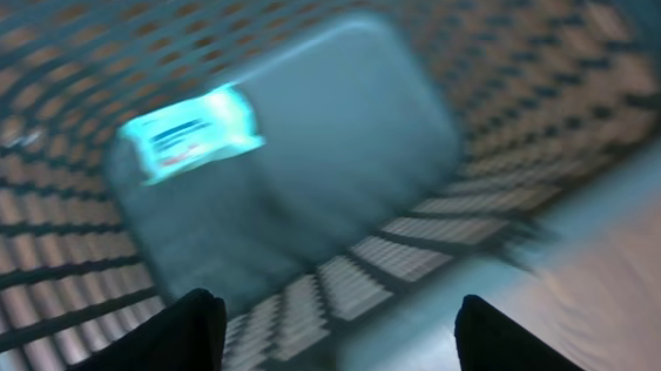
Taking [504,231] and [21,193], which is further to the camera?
[21,193]

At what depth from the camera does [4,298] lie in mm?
221

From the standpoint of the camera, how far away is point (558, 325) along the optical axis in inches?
16.65

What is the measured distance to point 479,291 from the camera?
15.8 centimetres

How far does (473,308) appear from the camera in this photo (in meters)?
0.087

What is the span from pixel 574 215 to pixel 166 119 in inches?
14.26

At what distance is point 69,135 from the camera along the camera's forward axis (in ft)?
1.135

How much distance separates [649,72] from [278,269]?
1.096 ft

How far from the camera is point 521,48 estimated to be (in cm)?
28.7

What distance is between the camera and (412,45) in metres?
0.416

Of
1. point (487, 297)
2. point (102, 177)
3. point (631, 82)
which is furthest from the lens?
point (102, 177)

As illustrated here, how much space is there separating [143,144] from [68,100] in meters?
0.079

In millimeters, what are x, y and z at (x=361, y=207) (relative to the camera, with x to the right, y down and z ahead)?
(33, 23, 408)

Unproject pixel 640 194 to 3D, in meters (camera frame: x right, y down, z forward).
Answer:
(0.133, 0.004, 0.159)

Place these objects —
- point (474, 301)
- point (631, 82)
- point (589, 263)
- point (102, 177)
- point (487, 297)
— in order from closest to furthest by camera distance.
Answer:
point (474, 301) → point (487, 297) → point (631, 82) → point (102, 177) → point (589, 263)

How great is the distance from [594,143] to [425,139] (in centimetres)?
20.4

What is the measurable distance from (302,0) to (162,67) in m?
0.149

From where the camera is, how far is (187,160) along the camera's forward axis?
383 millimetres

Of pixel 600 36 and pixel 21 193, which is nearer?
pixel 600 36

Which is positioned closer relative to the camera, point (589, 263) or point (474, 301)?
point (474, 301)

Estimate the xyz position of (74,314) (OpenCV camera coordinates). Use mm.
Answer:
(-174, 88, 262)

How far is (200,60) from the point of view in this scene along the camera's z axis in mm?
373

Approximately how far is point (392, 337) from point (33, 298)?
8.89 inches
